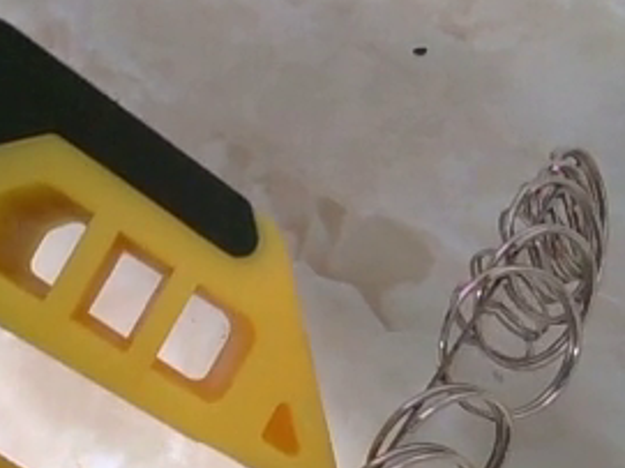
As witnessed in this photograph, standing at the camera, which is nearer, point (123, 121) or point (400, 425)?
point (123, 121)

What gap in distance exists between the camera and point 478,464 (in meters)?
0.231

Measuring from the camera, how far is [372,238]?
26.3 cm

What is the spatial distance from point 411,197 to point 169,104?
0.088 m

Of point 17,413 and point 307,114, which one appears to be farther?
point 307,114

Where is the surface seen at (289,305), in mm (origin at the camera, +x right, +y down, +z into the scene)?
(-3, 8, 106)

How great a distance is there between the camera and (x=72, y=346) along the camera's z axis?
93 millimetres

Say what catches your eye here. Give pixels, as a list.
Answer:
- keyring (529,270)

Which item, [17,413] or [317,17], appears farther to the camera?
[317,17]

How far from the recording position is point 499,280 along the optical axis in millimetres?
248

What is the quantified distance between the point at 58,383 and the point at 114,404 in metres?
0.020

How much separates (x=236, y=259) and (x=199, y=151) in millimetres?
191

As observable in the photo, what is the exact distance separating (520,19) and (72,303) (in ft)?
0.729

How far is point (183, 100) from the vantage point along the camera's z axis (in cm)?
29.9

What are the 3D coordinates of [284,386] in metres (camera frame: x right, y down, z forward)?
(-0.003, 0.018, 0.106)

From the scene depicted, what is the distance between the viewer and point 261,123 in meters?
0.288

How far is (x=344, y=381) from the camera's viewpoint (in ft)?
0.811

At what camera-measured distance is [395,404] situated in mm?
242
